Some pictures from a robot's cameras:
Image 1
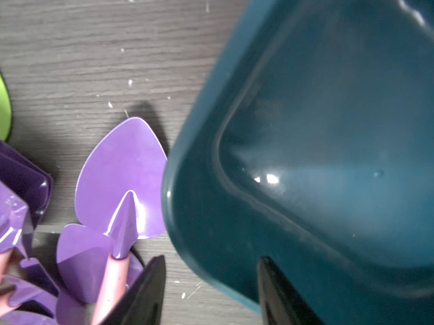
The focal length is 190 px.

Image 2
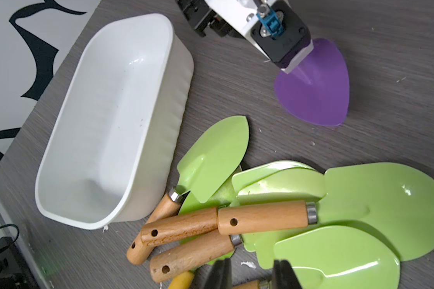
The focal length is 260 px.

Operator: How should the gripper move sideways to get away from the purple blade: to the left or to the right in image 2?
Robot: Left.
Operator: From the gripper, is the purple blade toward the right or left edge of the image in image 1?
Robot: Left.
